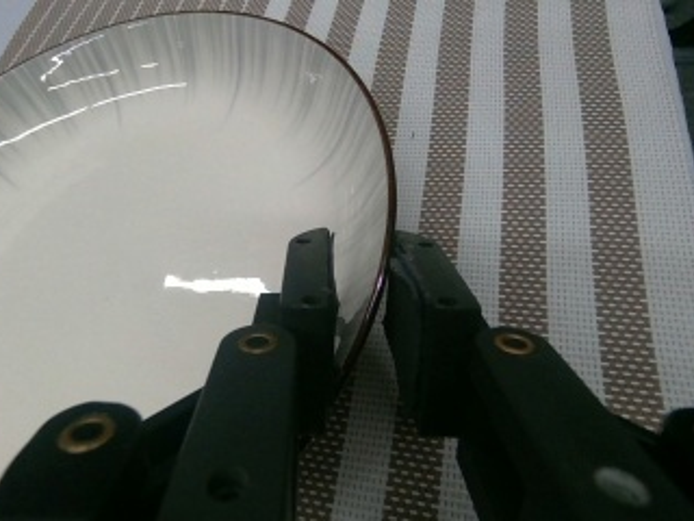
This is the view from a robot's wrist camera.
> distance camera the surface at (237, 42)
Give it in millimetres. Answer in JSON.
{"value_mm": 156}
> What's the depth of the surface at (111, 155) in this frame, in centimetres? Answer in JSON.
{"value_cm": 17}
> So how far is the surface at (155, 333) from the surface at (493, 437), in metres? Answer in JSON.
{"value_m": 0.10}
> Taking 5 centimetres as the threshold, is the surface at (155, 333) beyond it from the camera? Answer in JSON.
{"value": true}
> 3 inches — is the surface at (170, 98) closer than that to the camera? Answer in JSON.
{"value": false}
